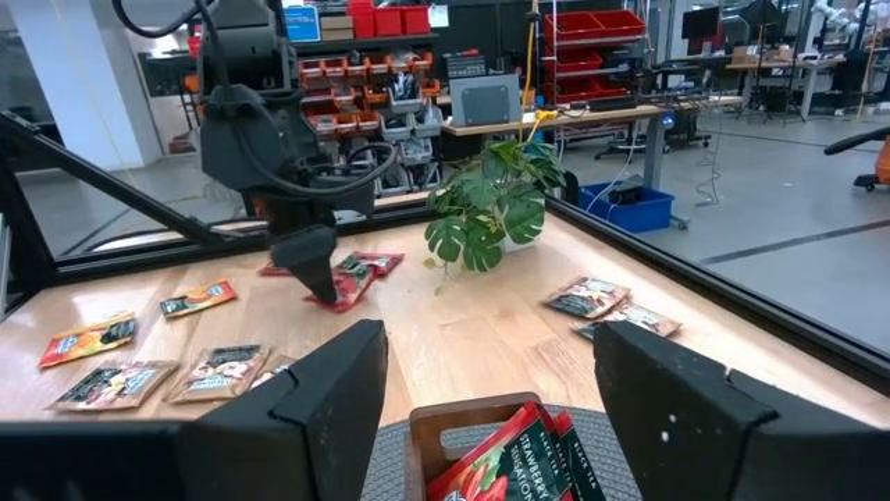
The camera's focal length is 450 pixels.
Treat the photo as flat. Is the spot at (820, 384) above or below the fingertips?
In the photo, the spot at (820, 384) is below the fingertips.
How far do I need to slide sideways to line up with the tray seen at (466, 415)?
It's 0.001 meters left.
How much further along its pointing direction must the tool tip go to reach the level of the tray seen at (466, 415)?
Close to 0.090 meters.
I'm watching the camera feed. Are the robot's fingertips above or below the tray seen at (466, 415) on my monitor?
In the frame, the robot's fingertips are above the tray seen at (466, 415).
